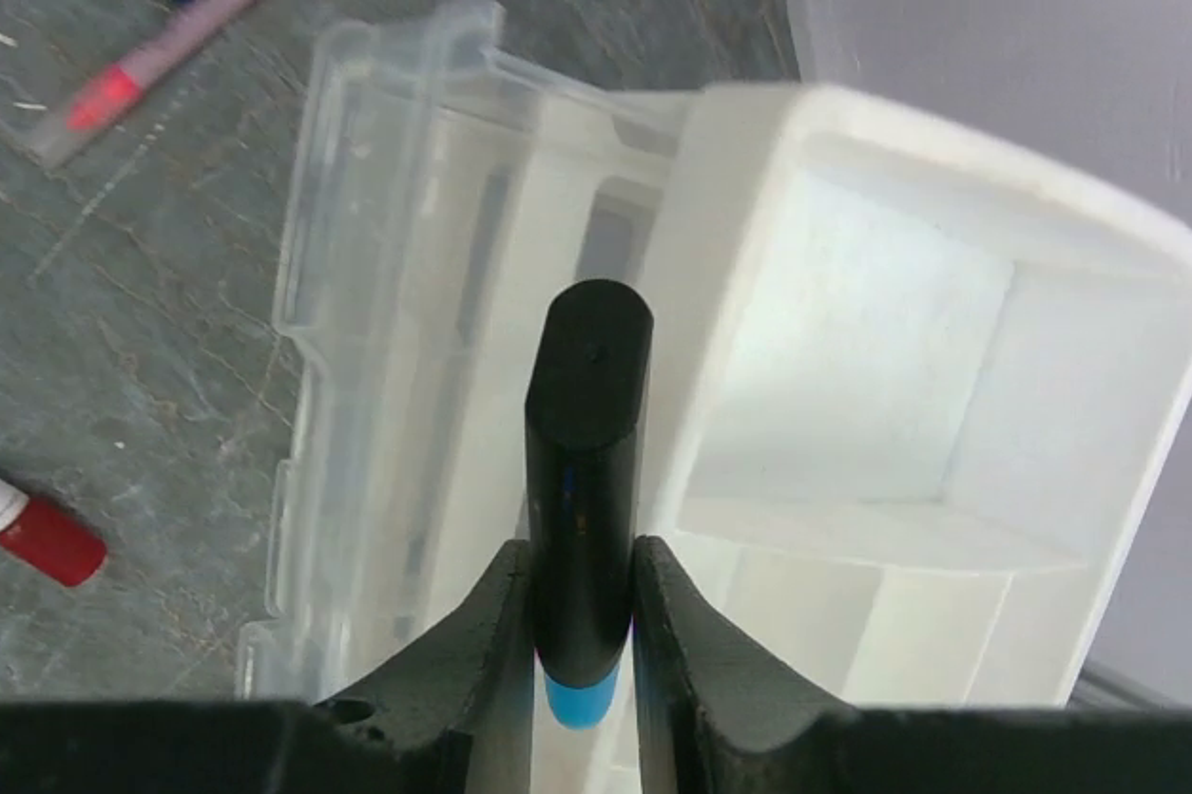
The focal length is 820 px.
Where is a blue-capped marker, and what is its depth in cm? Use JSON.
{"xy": [590, 371], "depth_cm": 9.9}
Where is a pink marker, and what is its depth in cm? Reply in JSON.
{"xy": [120, 86], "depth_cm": 27.2}
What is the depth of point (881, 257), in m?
0.23
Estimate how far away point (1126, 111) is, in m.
0.39
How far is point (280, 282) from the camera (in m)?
0.34
